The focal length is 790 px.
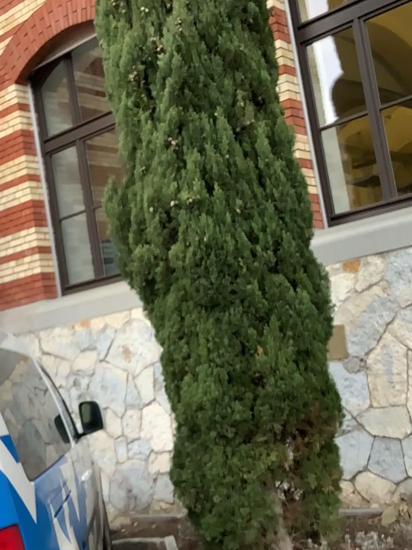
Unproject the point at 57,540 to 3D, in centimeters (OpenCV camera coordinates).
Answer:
(-55, 97, 292)

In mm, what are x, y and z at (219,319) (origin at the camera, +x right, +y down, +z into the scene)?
(74, 249, 4438)

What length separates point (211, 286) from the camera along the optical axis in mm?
4452

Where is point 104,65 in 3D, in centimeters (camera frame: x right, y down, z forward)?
(-63, -131, 492)

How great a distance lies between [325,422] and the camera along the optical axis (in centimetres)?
470

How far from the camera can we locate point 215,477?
4512mm

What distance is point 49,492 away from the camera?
3091mm

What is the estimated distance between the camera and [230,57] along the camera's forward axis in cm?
470

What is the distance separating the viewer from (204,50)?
15.3 feet

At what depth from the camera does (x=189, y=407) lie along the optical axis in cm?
464

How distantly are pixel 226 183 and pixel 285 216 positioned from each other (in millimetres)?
414

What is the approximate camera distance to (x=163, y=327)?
470 centimetres

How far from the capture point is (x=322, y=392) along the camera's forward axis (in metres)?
4.64
